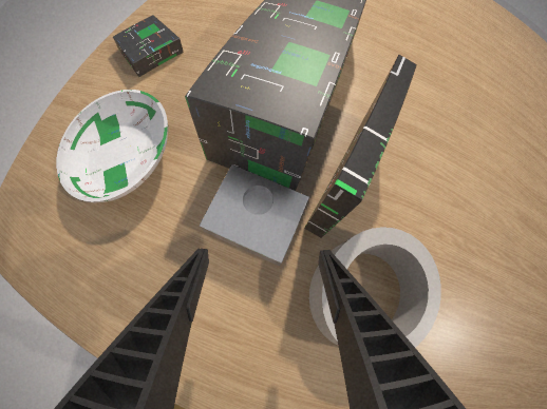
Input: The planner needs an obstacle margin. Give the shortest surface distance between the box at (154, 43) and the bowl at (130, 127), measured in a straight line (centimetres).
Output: 5 centimetres
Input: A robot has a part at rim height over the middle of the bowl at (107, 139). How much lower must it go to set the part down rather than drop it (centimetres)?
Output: 3 centimetres
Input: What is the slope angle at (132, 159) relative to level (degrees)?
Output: 0°
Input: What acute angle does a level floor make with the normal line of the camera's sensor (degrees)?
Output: 71°
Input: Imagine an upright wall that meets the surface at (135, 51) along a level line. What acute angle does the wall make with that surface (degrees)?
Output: 90°
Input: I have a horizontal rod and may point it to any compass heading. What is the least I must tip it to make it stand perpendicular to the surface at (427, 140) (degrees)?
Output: 90°
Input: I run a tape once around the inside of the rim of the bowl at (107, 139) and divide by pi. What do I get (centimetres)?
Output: 12 centimetres
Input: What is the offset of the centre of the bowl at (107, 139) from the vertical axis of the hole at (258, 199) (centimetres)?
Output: 16 centimetres
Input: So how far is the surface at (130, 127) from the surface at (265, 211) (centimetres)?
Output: 18 centimetres
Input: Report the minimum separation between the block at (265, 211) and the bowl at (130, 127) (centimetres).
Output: 6 centimetres
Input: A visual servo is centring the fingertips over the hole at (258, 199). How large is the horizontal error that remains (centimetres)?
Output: 6 centimetres
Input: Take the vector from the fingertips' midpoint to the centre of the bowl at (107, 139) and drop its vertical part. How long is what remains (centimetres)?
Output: 19 centimetres
